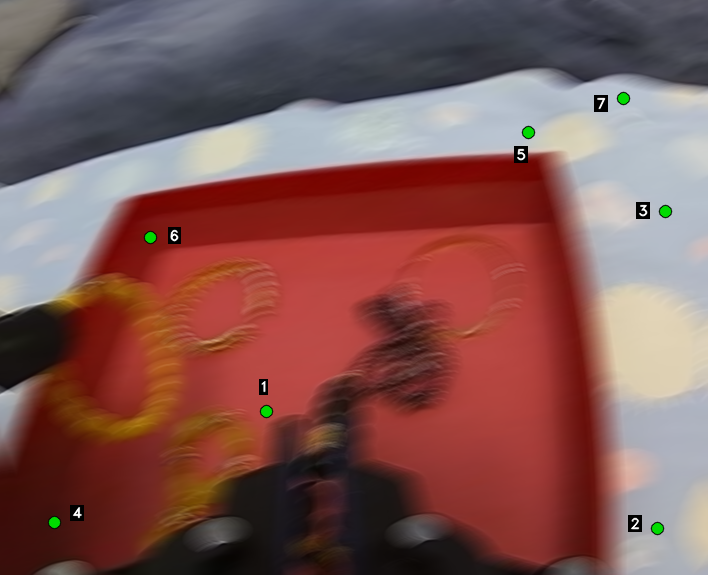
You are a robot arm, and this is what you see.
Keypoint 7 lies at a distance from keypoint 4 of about 0.439 m.
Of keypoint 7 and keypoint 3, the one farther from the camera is keypoint 7.
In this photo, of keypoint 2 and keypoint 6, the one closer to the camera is keypoint 2.
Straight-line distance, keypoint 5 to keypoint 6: 0.251 m.
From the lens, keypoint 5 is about 0.307 m away.
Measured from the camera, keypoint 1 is 0.224 m away.
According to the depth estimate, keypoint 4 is 0.197 m from the camera.
